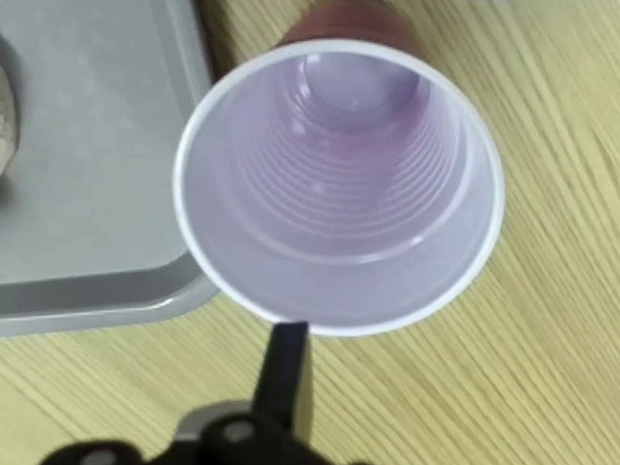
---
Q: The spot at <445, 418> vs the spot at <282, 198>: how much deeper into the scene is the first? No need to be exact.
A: 143mm
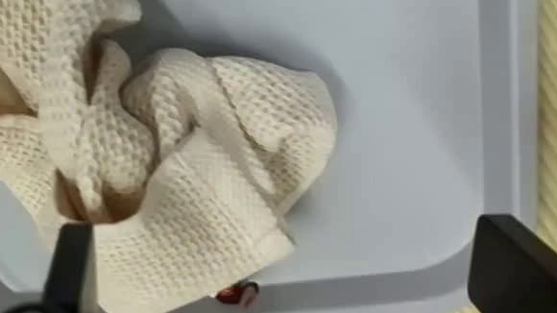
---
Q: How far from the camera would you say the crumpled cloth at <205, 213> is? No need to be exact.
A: 307mm
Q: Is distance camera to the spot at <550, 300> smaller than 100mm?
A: no
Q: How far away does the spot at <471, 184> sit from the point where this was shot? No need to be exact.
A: 364mm
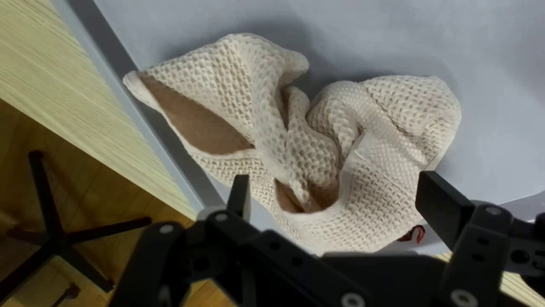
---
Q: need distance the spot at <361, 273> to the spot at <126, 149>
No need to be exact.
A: 253mm
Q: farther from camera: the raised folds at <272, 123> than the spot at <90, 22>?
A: no
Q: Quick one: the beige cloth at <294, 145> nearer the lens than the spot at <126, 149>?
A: yes
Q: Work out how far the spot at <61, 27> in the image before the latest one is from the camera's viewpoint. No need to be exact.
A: 266mm
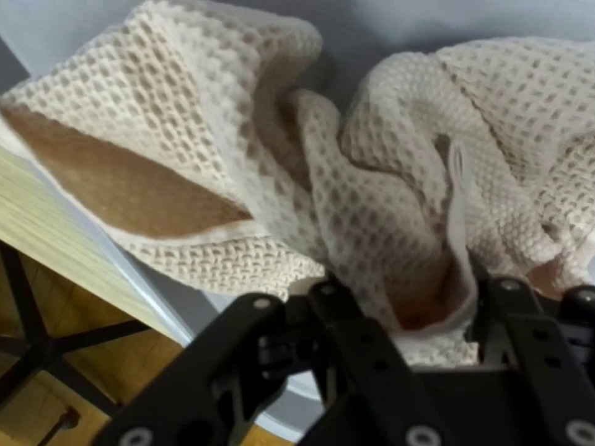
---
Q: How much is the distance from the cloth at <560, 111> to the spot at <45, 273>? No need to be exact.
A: 1503mm
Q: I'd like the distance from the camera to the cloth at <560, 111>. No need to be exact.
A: 129mm
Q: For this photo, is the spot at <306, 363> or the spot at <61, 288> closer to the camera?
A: the spot at <306, 363>
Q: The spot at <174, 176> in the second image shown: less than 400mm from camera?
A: yes
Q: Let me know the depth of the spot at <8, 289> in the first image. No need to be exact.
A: 387mm
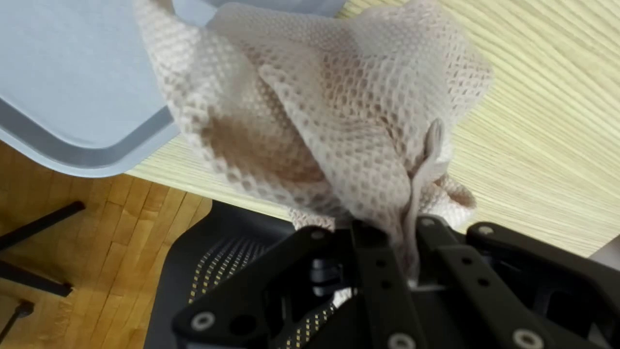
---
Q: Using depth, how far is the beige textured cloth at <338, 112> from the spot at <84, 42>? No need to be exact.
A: 220mm
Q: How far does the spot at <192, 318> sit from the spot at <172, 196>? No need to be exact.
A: 1290mm
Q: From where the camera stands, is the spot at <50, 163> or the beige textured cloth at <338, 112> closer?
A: the beige textured cloth at <338, 112>
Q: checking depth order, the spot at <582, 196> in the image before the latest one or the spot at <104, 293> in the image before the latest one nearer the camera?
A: the spot at <582, 196> in the image before the latest one
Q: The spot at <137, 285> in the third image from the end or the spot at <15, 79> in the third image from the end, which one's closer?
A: the spot at <137, 285> in the third image from the end
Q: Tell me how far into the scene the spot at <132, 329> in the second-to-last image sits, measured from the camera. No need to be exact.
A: 1303mm
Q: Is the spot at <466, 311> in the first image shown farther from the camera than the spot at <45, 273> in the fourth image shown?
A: no
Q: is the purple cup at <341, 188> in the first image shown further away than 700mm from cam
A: no
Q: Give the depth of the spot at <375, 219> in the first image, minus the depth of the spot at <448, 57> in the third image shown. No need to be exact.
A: 74mm
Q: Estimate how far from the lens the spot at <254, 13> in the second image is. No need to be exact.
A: 323mm
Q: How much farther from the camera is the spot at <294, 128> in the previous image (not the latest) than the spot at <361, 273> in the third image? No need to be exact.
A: 48mm
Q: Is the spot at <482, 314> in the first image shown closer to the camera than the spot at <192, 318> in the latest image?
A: no
